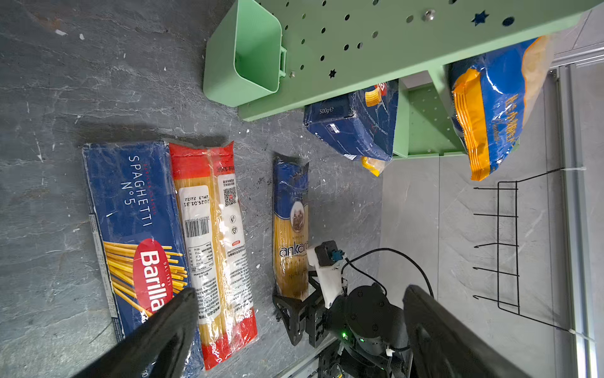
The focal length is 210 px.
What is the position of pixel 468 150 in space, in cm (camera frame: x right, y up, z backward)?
(20.6, 3.3, -26.1)

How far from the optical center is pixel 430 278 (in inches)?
28.63

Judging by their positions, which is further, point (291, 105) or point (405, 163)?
point (405, 163)

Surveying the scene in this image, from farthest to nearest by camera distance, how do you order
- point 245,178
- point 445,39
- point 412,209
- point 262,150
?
1. point 412,209
2. point 262,150
3. point 245,178
4. point 445,39

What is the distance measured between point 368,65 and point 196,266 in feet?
0.945

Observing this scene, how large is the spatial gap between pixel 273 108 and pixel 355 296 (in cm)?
25.7

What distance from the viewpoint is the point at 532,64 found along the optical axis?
0.183 m

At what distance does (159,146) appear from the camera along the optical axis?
233mm

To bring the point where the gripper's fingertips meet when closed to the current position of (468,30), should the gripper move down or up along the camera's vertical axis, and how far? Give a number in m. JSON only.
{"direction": "up", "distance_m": 0.151}

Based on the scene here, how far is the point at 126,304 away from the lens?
20.7 cm

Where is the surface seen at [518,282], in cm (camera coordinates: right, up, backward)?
(60.6, -27.1, -59.2)

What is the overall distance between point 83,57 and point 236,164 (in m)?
0.194

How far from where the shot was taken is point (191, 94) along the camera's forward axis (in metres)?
0.289

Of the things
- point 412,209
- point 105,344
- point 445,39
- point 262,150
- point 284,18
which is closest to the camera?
point 445,39

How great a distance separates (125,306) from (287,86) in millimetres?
281

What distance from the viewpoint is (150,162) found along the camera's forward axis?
0.225 meters

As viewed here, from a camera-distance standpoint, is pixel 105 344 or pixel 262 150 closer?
pixel 105 344

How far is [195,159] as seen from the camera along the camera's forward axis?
0.875 ft

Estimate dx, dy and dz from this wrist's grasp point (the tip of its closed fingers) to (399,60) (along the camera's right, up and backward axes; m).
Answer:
(0.085, 0.146, -0.089)

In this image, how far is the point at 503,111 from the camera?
205mm

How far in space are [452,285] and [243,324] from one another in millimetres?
698

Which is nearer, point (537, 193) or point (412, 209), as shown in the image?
point (537, 193)

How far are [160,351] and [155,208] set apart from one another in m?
0.197

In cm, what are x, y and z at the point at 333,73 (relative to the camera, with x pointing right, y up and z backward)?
(3.4, 10.5, -22.6)

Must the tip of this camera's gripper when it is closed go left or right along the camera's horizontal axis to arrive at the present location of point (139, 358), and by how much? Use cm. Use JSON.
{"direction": "left", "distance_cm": 4.3}

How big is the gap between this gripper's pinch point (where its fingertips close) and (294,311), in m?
0.278

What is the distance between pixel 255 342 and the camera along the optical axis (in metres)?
0.365
